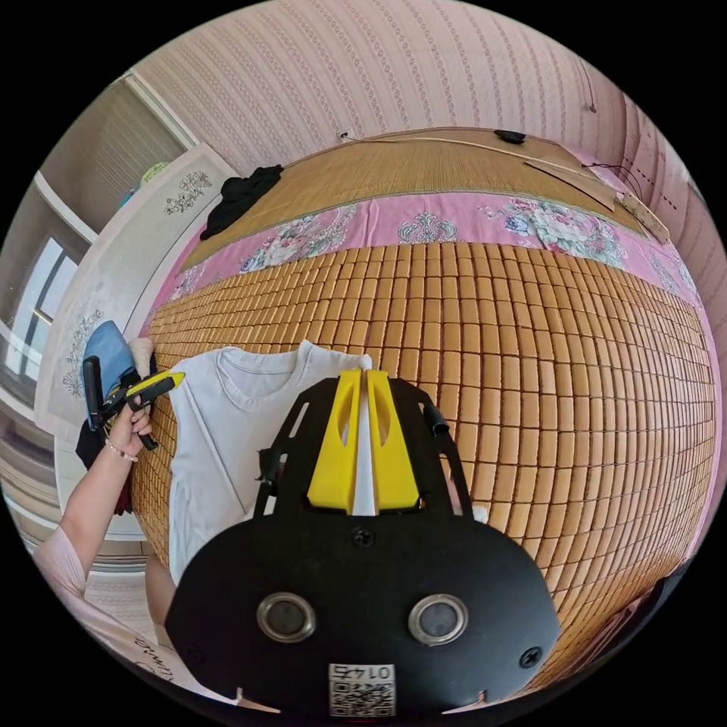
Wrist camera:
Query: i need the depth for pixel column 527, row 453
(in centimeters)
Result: Close to 15.3cm.
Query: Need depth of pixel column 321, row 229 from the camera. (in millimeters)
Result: It's 369mm away.
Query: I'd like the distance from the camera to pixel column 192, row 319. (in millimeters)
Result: 422mm or so.
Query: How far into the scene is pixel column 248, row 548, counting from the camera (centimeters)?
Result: Roughly 3.8cm.
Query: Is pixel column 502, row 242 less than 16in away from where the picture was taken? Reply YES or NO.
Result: YES
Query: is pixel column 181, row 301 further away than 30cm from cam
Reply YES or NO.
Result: YES
